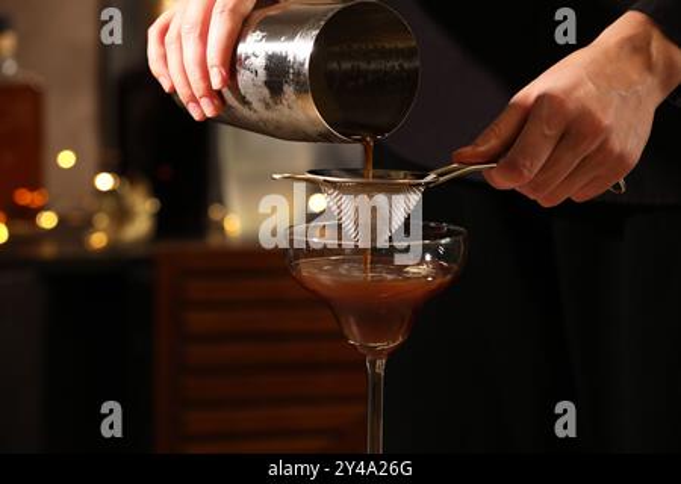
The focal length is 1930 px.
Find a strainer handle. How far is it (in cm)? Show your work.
Pixel: (474, 168)
Opposite edges: (432, 171), (625, 186)
Apparent size = √((625 - 432)² + (186 - 171)²) = 194 px
True size ≈ 12.5 cm
Depth = focal length × true size / apparent size = 1930 × 12.5 / 194 = 124.4 cm
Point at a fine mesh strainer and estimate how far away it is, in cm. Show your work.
Pixel: (382, 185)
Opposite edges: (276, 179), (624, 182)
Apparent size = √((624 - 276)² + (182 - 179)²) = 348 px
True size ≈ 21.8 cm
Depth = focal length × true size / apparent size = 1930 × 21.8 / 348 = 120.9 cm
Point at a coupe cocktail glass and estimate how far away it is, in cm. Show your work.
Pixel: (376, 289)
Opposite edges: (376, 244), (376, 452)
Apparent size = 452 - 244 = 208 px
True size ≈ 12.9 cm
Depth = focal length × true size / apparent size = 1930 × 12.9 / 208 = 119.7 cm
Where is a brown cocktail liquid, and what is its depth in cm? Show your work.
Pixel: (373, 295)
Opposite edges: (295, 277), (444, 288)
Apparent size = √((444 - 295)² + (288 - 277)²) = 149 px
True size ≈ 9.2 cm
Depth = focal length × true size / apparent size = 1930 × 9.2 / 149 = 119.2 cm
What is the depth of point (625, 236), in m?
1.431
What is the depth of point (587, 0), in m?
1.421
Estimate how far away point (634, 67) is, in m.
1.262
